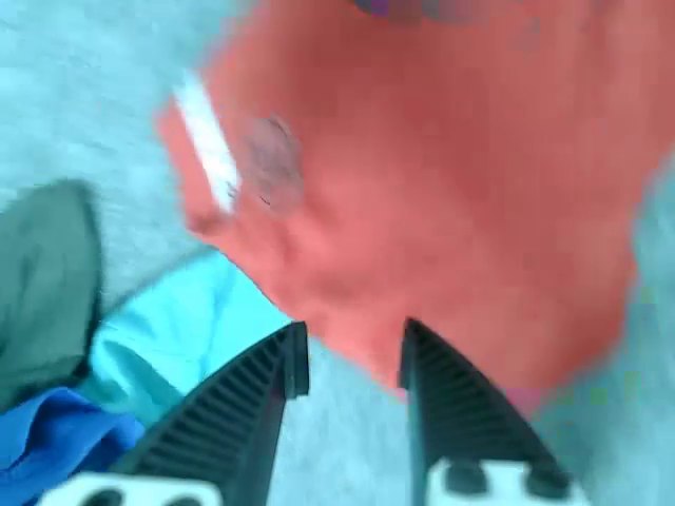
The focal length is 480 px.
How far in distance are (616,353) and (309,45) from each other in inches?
7.54

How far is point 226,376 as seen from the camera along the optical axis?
0.107 meters

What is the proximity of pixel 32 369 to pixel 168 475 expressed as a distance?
200 millimetres

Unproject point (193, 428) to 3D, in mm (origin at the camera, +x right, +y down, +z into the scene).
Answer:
(-25, 34, 91)

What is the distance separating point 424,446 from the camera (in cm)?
8.4

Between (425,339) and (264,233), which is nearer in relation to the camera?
(425,339)

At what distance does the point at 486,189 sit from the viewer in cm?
20.3

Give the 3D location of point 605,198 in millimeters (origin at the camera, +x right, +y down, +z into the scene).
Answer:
(113, -21, 197)

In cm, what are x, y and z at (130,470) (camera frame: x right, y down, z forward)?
(-3.3, 3.6, 8.0)

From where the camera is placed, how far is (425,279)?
0.700ft

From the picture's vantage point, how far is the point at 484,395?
97 mm

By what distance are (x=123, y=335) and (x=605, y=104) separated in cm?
22.8

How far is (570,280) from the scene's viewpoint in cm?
20.9

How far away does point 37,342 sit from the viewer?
0.771ft

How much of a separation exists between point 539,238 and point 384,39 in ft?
0.345

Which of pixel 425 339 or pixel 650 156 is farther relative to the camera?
pixel 650 156

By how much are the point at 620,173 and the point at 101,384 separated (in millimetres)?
249

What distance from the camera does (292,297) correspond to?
220mm

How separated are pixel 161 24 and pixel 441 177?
0.433 ft

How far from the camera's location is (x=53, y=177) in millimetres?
220
